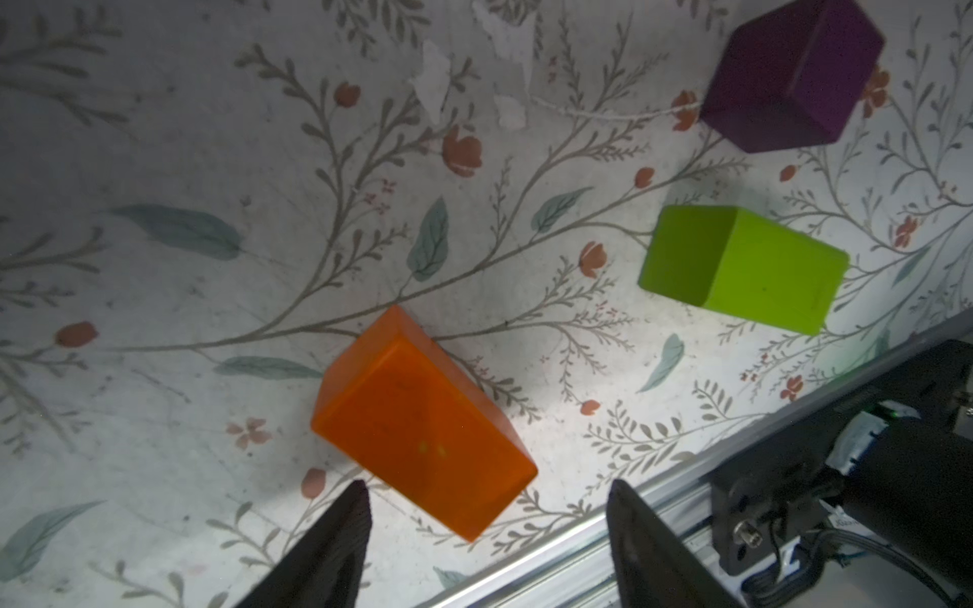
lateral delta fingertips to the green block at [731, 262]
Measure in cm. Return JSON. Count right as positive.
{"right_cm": 7}

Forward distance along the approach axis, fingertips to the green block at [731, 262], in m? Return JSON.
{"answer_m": 0.04}

